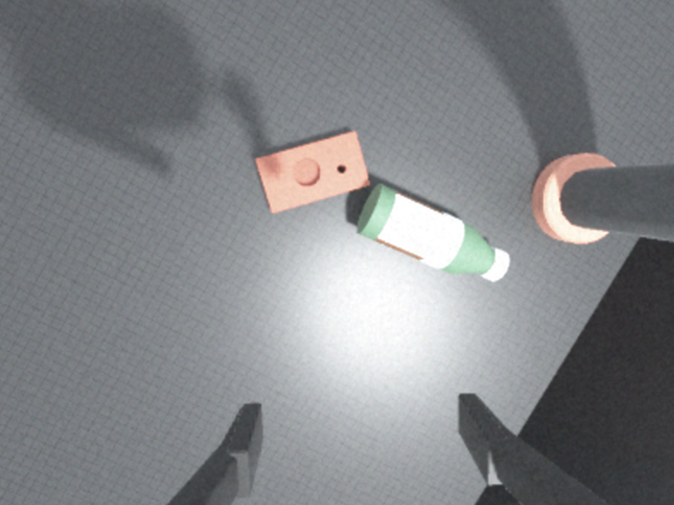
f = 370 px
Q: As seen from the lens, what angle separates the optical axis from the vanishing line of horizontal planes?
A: 79 deg
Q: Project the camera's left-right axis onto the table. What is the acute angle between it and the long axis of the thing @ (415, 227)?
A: 24 deg
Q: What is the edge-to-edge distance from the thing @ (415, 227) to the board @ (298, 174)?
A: 6 millimeters
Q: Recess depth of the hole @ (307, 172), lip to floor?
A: 9 millimeters
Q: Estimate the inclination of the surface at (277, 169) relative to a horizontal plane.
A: 0 deg
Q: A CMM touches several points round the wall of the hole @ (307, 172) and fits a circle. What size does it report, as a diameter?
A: 25 millimeters
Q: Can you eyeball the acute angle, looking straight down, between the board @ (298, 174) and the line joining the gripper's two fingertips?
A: 14 deg
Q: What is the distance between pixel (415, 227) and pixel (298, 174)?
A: 118 millimeters
